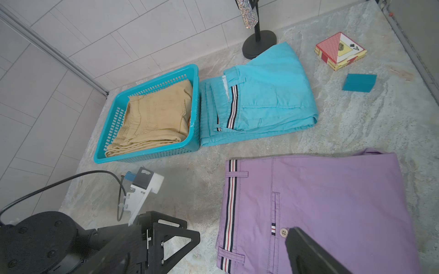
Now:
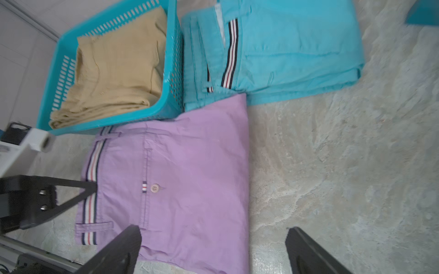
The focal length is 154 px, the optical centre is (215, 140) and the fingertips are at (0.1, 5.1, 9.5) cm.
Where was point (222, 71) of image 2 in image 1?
[227, 117]
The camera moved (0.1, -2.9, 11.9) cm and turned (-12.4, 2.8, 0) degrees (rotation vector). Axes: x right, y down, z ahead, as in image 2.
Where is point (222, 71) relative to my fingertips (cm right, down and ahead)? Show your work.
Same point in image 1: (227, 117)
Lens distortion: small, but non-square pixels can throw off triangulation
Depth by eye ≈ 28.2 cm
Right of the camera ≈ 1.3 cm
Down from the camera ≈ -12.0 cm
From the fingertips = (right, down, depth) − fingertips = (1.3, -12.0, 28.2) − (0.1, 5.1, 9.5) = (1.2, -17.1, 18.7) cm
Would the fingertips close on that exact spot? no
